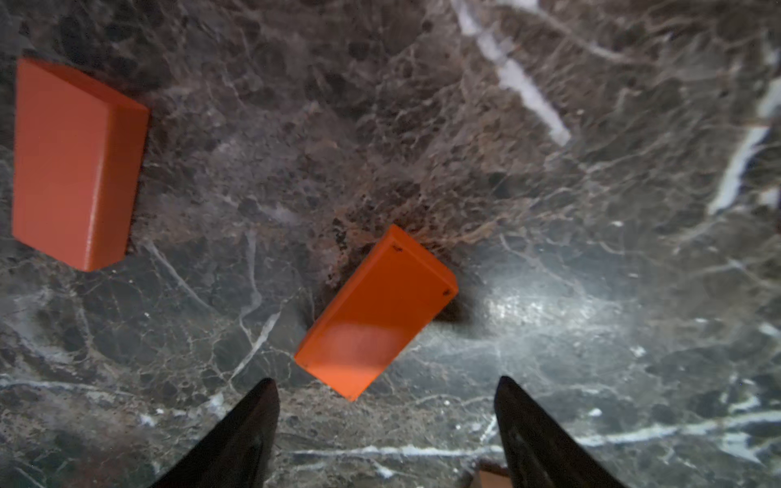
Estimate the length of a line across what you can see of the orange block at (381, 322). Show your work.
True size ≈ 3.0 cm
Endpoints: (341, 289), (407, 343)
Size in the image = √((407 − 341)² + (343 − 289)²) = 85 px
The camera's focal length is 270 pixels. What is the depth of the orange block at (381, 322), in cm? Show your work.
Depth = focal length × true size ÷ size in the image = 270 × 3.0 ÷ 85 = 9.5 cm
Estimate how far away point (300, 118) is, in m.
0.093
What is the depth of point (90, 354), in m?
0.133
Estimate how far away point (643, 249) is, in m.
0.095
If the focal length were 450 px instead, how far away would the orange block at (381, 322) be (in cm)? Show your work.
Depth = focal length × true size ÷ size in the image = 450 × 3.0 ÷ 85 = 15.9 cm
